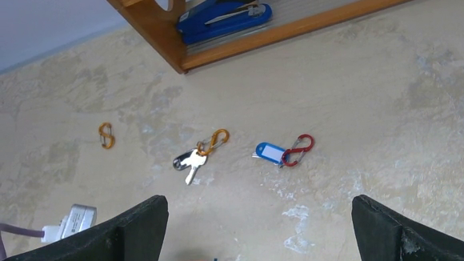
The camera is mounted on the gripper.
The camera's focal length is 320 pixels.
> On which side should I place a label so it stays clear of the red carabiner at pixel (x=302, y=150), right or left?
left
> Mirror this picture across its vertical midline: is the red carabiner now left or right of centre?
left
